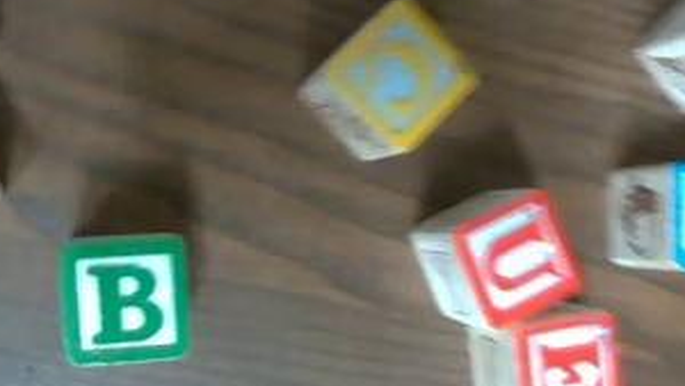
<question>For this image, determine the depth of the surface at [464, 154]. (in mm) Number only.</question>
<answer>233</answer>
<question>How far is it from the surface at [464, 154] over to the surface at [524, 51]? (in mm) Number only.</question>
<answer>38</answer>
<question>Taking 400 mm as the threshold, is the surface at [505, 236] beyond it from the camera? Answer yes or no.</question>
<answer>No</answer>
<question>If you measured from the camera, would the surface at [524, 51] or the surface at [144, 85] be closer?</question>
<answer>surface at [144, 85]</answer>
